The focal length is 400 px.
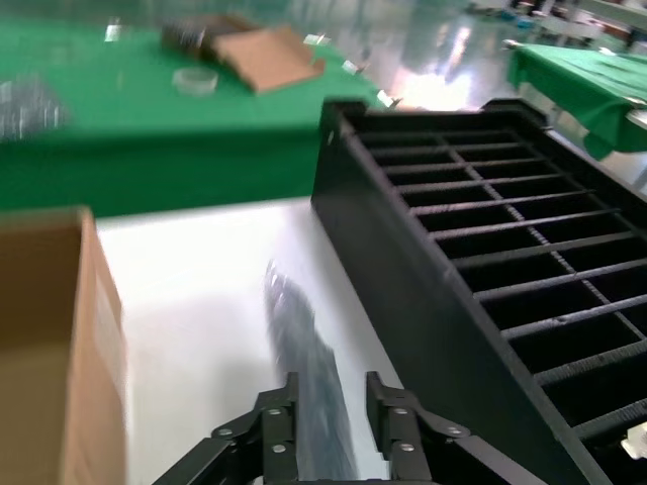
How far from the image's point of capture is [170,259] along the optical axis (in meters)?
0.482

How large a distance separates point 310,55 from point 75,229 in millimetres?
941

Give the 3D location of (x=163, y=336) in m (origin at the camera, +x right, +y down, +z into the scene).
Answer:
(-0.162, 0.099, 0.406)

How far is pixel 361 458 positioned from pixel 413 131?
1.320ft

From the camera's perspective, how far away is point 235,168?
836mm

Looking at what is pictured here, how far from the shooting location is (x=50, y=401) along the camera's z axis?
13.26 inches

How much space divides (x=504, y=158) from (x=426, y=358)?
0.334 m

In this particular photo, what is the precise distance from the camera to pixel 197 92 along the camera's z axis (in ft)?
2.845

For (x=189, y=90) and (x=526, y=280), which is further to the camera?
(x=189, y=90)

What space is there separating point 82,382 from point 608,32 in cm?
698.5

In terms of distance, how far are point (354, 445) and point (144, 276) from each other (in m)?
0.293

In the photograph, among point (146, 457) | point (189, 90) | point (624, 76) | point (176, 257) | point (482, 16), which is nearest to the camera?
point (146, 457)

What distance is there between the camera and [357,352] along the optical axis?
1.409 ft

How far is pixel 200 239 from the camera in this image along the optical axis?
513mm

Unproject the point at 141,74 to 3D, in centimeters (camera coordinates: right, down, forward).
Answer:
(-40.9, -37.9, 89.5)

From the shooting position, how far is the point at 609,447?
0.323m

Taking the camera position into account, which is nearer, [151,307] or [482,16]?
[151,307]

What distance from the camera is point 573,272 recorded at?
378 mm

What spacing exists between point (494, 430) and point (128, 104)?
0.821 m

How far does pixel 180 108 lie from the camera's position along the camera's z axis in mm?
804

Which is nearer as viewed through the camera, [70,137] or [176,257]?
[176,257]

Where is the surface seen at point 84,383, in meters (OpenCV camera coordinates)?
(-0.127, 0.077, 0.211)

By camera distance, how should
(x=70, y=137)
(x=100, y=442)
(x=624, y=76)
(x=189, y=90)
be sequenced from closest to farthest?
(x=100, y=442) → (x=70, y=137) → (x=189, y=90) → (x=624, y=76)
